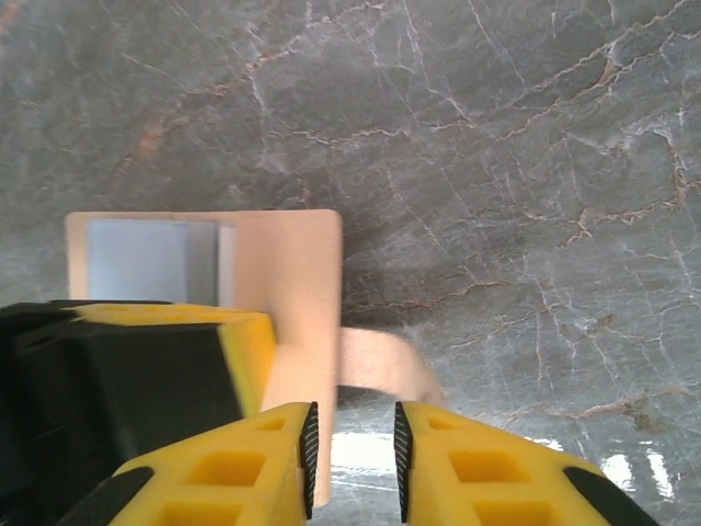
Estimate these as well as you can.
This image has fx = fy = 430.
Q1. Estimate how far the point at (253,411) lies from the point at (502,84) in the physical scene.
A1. Around 0.143 meters.

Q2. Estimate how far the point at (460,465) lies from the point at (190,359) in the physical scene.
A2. Around 0.080 meters.

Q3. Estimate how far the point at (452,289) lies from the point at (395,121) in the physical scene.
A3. Around 0.070 meters.

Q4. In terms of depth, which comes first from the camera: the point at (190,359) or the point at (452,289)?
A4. The point at (190,359).

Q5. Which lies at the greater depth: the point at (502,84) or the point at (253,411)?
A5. The point at (502,84).

